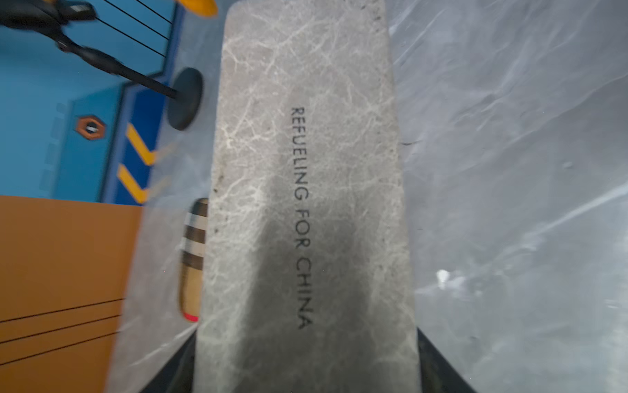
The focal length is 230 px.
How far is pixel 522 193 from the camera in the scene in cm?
16.6

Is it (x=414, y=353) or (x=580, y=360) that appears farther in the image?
(x=580, y=360)

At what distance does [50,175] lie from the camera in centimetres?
39.9

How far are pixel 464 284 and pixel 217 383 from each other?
18.0cm

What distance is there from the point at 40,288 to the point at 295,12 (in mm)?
627

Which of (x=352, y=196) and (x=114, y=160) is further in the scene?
(x=114, y=160)

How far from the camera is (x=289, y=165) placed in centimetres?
8.4

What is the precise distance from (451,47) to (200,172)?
378 mm

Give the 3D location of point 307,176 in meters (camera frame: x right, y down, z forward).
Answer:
(-0.002, -0.007, 0.083)

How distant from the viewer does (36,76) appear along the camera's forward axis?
36.9cm

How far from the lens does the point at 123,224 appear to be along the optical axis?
19.60 inches

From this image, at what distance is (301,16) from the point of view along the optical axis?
0.097 meters

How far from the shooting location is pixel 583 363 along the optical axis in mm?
143

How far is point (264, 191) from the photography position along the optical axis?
8.2cm

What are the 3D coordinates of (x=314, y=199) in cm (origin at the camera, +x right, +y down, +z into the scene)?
(0.0, 0.1, 8.1)

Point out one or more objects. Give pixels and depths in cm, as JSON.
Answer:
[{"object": "grey eyeglass case", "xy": [306, 149], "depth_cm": 8.5}]

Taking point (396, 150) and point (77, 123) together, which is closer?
point (396, 150)

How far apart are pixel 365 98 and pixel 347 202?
3.9 centimetres
